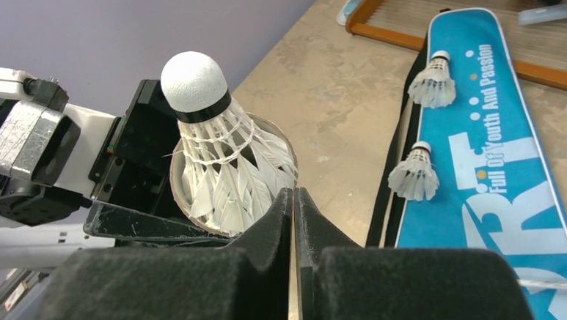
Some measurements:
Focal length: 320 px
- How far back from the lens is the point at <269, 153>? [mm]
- Looks like 161 mm.
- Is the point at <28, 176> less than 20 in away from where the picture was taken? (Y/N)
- Y
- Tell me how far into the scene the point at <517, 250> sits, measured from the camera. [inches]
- The camera is 14.0 in from the point at <517, 250>.
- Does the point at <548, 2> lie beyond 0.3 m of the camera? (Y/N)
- Y
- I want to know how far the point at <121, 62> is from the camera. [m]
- The point at <121, 62> sits about 0.630 m away.
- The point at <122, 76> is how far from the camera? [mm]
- Roughly 643 mm from the viewpoint.
